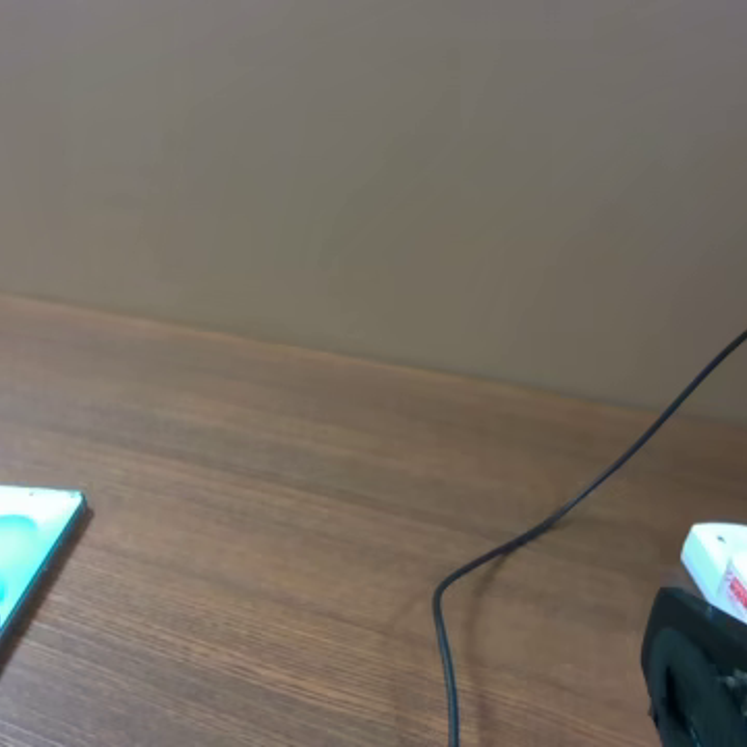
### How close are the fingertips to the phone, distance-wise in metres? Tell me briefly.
Straight-line range from the fingertips to the phone: 0.334 m.

